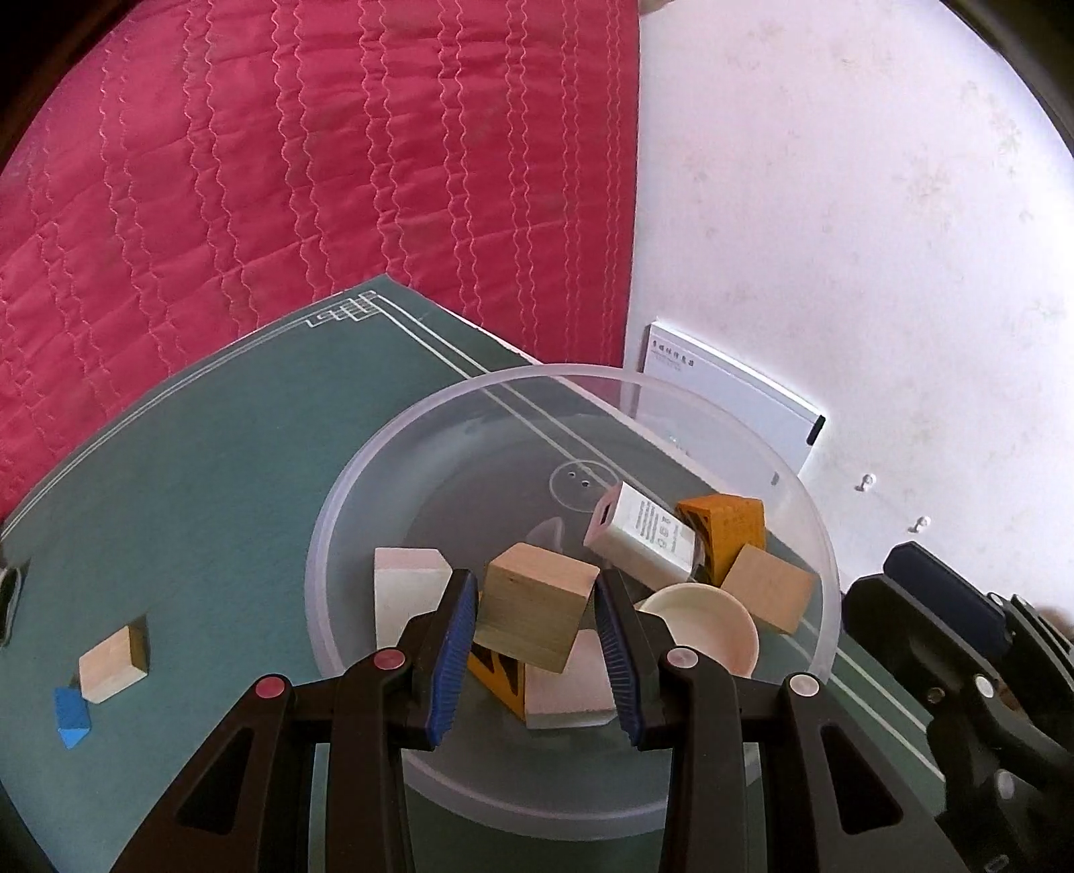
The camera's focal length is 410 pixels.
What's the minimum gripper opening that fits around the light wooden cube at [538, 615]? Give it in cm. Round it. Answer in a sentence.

To fit around the light wooden cube at [538, 615], the fingers should spread 3 cm.

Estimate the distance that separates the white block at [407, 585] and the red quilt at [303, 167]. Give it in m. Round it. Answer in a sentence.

Between the white block at [407, 585] and the red quilt at [303, 167], the distance is 0.45 m.

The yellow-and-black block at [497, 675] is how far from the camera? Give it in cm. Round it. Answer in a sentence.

From the lens, the yellow-and-black block at [497, 675] is about 12 cm away.

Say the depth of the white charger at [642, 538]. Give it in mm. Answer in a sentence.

In this image, the depth of the white charger at [642, 538] is roughly 156 mm.

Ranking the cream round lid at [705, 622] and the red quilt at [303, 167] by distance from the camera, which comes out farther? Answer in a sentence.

Measured from the camera, the farther of the cream round lid at [705, 622] and the red quilt at [303, 167] is the red quilt.

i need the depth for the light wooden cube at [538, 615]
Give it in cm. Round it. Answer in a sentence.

Seen from the camera, the light wooden cube at [538, 615] lies at a depth of 12 cm.

